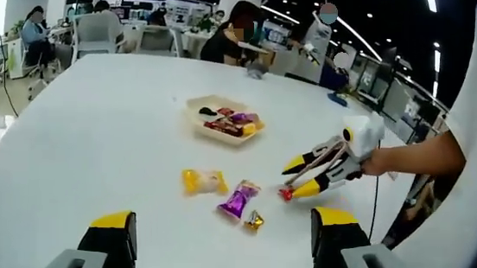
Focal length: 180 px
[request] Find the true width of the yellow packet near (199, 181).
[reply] It measures about 1.4 in.
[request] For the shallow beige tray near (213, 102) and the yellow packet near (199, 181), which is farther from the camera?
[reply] It's the shallow beige tray.
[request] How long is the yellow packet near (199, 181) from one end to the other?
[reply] Roughly 2.8 in.
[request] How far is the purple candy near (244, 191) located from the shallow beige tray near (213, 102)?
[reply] I get 12.7 in.
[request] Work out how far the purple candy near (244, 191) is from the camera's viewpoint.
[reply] It's 11.3 in away.
